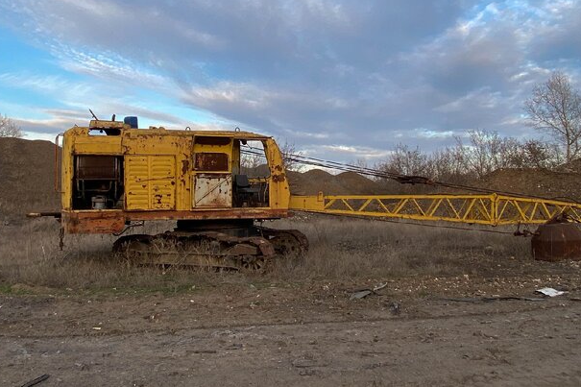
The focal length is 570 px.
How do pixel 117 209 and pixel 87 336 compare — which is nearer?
pixel 87 336

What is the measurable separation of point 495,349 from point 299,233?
7.66m

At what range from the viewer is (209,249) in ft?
40.8

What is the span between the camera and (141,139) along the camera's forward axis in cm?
1171

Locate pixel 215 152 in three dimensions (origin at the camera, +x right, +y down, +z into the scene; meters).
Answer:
(-1.66, -0.92, 12.26)

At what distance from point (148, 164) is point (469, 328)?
23.5 feet

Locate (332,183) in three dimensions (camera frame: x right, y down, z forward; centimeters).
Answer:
(315, -86, 4443)

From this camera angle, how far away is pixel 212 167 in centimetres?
1220

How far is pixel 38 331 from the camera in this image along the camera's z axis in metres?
6.95

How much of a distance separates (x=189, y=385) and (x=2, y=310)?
4.45m

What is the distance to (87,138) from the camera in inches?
455

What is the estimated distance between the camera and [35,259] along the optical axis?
12.7 meters

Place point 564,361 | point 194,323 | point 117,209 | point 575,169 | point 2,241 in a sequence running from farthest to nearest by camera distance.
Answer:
point 575,169, point 2,241, point 117,209, point 194,323, point 564,361

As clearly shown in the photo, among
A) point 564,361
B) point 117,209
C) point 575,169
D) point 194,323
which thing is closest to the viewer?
point 564,361

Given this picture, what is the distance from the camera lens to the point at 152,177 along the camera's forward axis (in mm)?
11696

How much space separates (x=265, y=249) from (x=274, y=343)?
234 inches

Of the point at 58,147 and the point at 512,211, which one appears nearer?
the point at 58,147

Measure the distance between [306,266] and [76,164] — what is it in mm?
5222

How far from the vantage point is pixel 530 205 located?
18699 mm

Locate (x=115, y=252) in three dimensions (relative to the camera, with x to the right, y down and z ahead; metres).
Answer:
(-3.89, 1.27, 12.55)

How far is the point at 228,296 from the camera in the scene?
9256 millimetres

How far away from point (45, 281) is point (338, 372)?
698 cm

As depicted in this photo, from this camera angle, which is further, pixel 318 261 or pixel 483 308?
pixel 318 261
